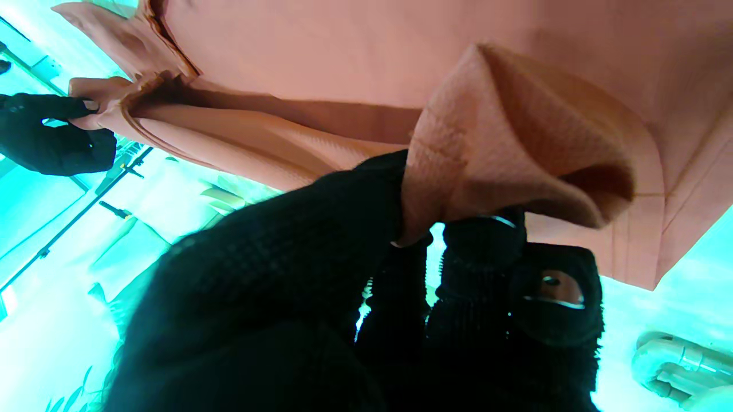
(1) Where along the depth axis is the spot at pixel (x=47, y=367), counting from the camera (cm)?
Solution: approximately 73.2 centimetres
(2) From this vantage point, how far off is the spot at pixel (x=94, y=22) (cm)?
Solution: approximately 33.8 centimetres
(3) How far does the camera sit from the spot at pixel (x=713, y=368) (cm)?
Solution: approximately 22.3 centimetres
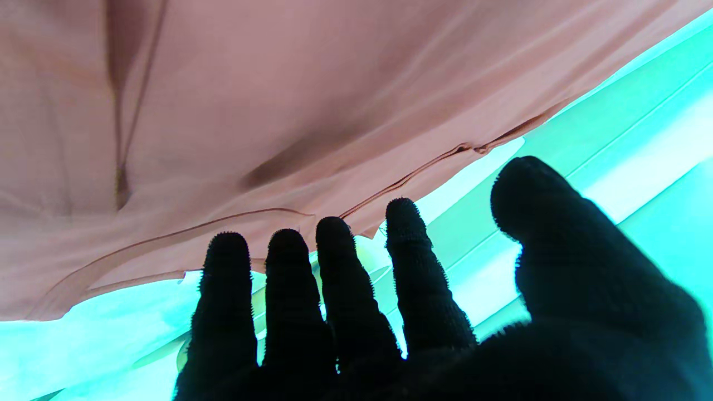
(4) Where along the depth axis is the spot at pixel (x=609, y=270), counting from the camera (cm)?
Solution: approximately 5.6 centimetres
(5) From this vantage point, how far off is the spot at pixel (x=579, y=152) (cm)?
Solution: approximately 39.6 centimetres
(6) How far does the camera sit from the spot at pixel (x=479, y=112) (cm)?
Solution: approximately 25.7 centimetres
